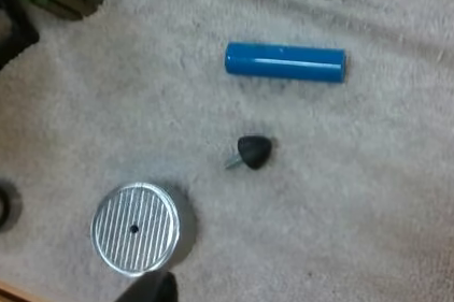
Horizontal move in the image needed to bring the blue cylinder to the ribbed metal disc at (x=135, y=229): left.
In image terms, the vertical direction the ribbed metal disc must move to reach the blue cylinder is up.
